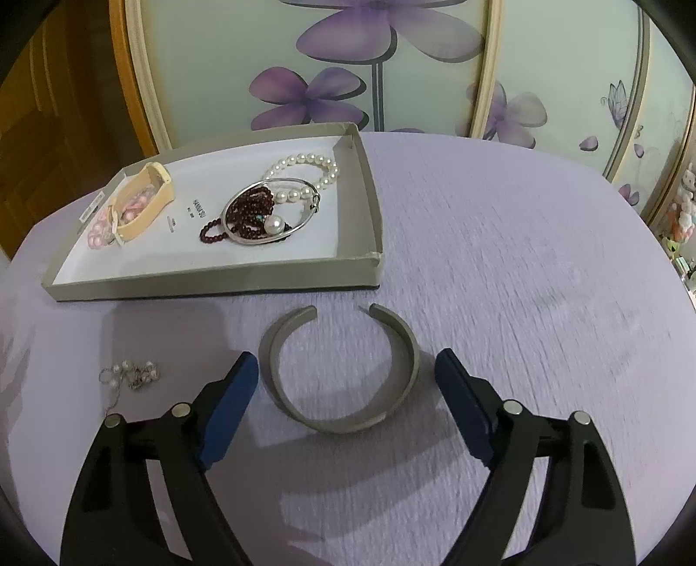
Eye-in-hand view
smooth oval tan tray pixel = smooth oval tan tray not visible
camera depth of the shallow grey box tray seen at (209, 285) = 13.2 cm
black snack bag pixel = not visible
